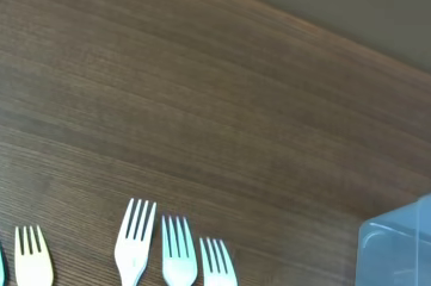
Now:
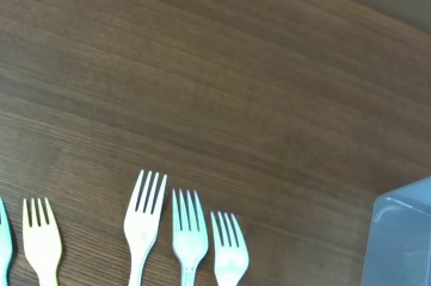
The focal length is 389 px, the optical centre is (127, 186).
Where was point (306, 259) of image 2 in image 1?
[294, 283]
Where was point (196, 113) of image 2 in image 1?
[184, 141]
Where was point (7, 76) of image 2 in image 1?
[1, 107]
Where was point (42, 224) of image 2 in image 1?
[34, 252]
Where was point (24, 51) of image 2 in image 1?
[17, 82]
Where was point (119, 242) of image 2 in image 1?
[110, 269]
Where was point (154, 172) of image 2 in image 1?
[144, 200]
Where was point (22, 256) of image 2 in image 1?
[13, 284]
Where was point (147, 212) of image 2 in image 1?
[137, 239]
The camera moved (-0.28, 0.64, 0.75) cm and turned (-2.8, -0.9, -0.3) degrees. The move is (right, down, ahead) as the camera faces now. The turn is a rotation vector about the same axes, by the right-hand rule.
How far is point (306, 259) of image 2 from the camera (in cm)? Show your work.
In image 1: (294, 283)
Lens distortion: small
Corrected for the turn = (294, 283) rotated by (2.8, 0.9, 0.3) degrees = (299, 265)
Parallax in x = 299 - 306 = -7 px, too small to triangulate
Depth by eye ~ 32.0 cm
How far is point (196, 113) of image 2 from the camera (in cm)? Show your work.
In image 1: (184, 141)
Lens distortion: small
Corrected for the turn = (184, 141) rotated by (2.8, 0.9, 0.3) degrees = (191, 122)
Parallax in y = 122 - 113 = 9 px, too small to triangulate
Depth by eye ~ 34.1 cm
